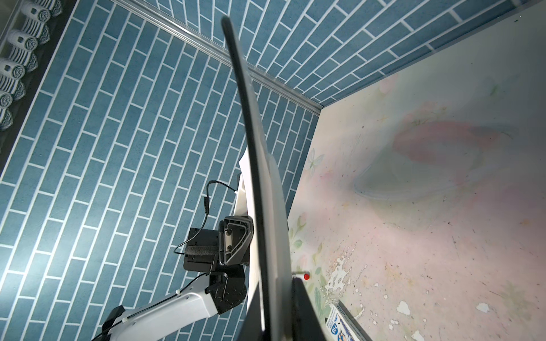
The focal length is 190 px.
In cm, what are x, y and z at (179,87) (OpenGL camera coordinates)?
(-33.5, 29.0, -65.4)

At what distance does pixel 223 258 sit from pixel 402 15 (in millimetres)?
536

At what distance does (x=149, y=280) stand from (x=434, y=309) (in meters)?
0.775

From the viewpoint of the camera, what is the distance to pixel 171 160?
655 mm

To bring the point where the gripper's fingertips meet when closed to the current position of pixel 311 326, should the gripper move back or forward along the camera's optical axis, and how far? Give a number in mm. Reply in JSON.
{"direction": "back", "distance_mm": 33}

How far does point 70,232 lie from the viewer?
57.1cm

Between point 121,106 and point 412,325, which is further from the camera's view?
point 121,106

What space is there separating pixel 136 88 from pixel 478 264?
88.1 centimetres

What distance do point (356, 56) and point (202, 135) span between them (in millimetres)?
535

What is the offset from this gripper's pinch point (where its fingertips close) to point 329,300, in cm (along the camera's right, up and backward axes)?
(12.1, -21.6, -35.4)

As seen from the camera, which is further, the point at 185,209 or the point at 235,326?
the point at 235,326

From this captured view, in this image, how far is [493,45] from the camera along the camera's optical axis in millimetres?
308

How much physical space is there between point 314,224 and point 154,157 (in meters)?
0.562

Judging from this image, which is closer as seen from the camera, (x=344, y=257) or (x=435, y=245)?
(x=435, y=245)

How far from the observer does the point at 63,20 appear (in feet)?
1.789

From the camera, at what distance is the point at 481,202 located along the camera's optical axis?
262mm

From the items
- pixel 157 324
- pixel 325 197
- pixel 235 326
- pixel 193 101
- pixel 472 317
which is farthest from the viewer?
pixel 235 326

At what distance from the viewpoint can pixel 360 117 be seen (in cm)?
54.8

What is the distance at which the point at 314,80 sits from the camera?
678 millimetres

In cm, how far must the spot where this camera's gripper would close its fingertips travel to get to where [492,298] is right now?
30.1

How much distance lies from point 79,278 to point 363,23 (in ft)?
3.319

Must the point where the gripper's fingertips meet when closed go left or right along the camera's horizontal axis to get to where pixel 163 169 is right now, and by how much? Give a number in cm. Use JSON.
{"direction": "left", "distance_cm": 38.5}

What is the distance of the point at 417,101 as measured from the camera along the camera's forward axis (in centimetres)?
39.9

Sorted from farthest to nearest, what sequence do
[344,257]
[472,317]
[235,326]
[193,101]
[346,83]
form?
[235,326] > [193,101] > [346,83] > [344,257] > [472,317]

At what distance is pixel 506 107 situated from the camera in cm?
27.0

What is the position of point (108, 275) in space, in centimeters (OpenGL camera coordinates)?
(-53.8, -28.7, -60.9)

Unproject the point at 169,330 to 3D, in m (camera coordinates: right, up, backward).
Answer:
(-0.187, -0.246, -0.333)
